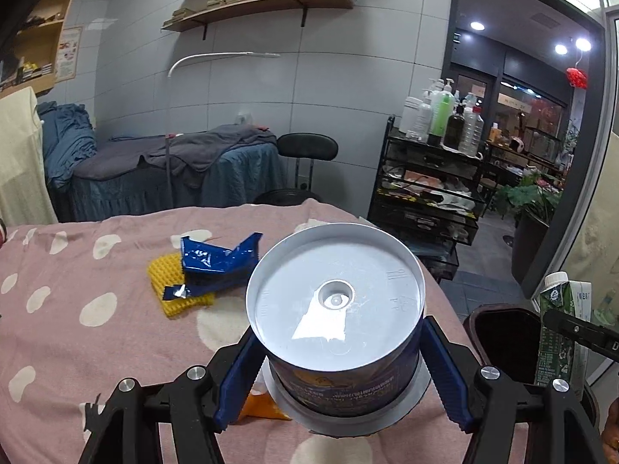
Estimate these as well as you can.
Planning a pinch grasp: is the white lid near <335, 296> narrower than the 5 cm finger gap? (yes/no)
no

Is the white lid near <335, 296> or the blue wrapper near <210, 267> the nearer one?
white lid

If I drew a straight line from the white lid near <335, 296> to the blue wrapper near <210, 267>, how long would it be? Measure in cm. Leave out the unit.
20.9

